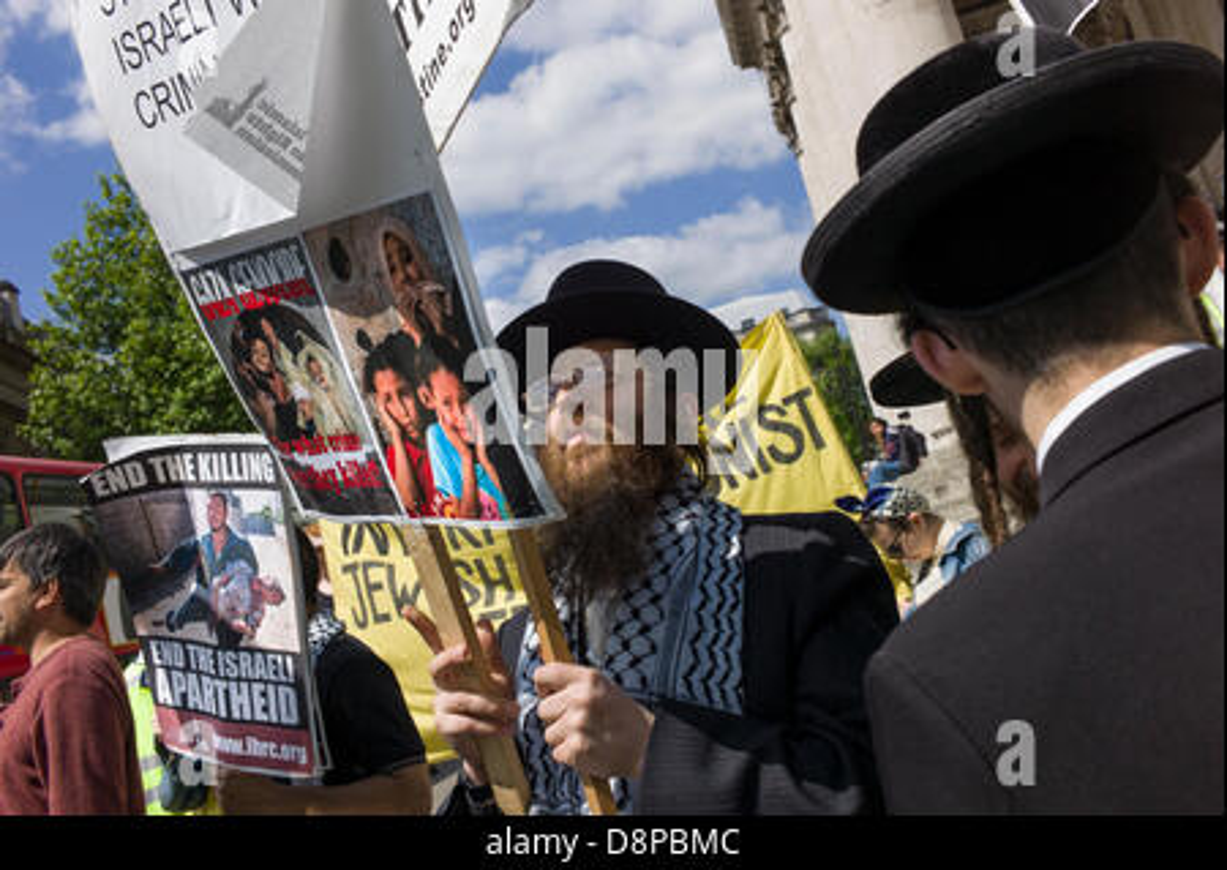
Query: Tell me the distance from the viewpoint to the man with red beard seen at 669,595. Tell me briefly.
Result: 6.3 ft.
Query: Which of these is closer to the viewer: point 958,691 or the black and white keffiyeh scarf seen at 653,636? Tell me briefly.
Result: Point 958,691, it seems.
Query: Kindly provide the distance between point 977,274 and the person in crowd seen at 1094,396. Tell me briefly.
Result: Roughly 0.5 ft in a straight line.
